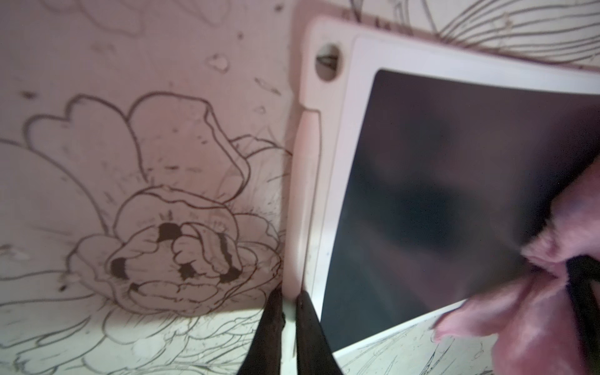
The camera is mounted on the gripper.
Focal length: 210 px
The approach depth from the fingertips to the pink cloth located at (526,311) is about 1.3 inches.
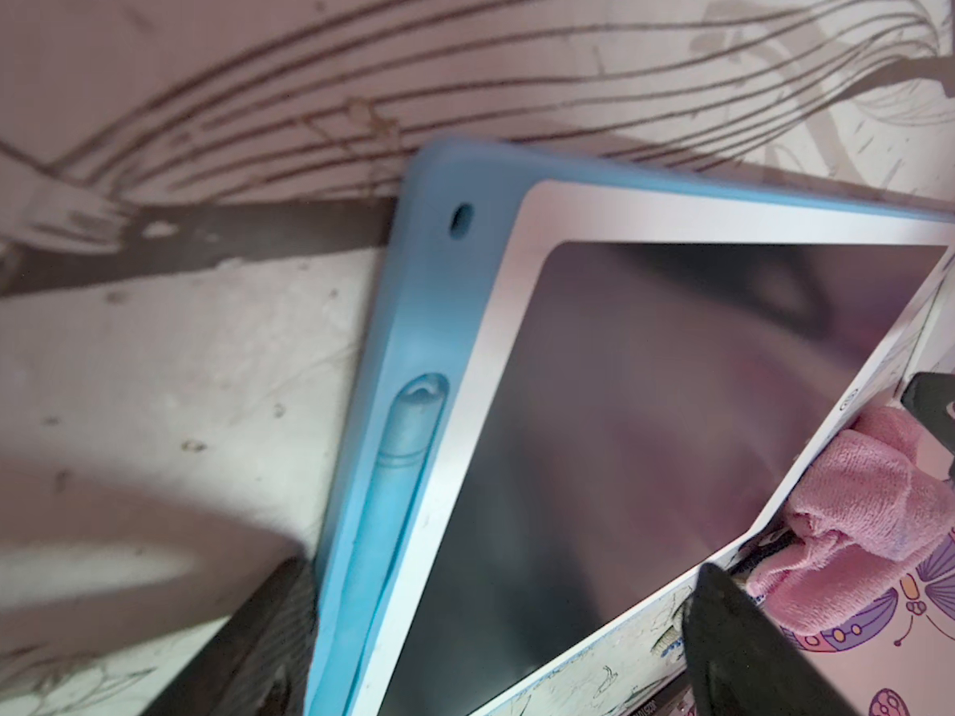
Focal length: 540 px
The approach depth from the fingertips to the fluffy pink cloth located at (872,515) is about 6.1 inches.
